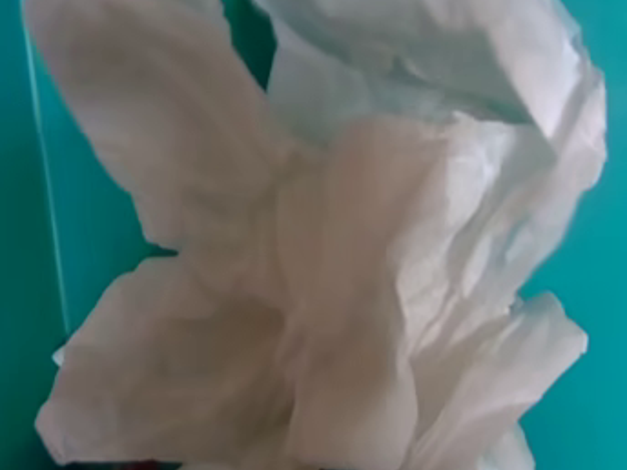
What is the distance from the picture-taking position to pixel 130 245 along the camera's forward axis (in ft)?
0.407

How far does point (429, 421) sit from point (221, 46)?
0.069 m

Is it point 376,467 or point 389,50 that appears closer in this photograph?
point 376,467

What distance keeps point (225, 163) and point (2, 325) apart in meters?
0.055

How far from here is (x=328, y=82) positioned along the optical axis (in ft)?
0.335

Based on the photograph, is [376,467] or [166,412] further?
[166,412]

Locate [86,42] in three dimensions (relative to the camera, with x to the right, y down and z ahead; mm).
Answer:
(-37, -32, 103)

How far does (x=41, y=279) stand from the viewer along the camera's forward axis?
125 mm

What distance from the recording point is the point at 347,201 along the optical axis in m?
0.092

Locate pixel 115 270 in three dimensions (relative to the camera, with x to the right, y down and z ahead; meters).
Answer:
(-0.039, 0.007, 0.125)

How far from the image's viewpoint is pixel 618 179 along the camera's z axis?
4.37 inches

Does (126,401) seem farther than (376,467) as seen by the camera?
Yes

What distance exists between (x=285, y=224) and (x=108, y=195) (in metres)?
0.044

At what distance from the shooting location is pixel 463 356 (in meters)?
0.092

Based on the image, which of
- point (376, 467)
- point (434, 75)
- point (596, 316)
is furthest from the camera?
point (596, 316)

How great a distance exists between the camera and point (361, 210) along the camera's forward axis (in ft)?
0.298

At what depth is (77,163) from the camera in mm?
123

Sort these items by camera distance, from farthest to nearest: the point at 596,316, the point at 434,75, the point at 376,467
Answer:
the point at 596,316, the point at 434,75, the point at 376,467

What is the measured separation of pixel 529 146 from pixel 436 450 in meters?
0.050

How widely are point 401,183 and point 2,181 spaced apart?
3.05 inches

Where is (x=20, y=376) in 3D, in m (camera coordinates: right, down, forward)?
(-0.056, 0.028, 0.123)

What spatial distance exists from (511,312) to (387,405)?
0.101 feet

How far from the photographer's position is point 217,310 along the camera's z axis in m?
0.108
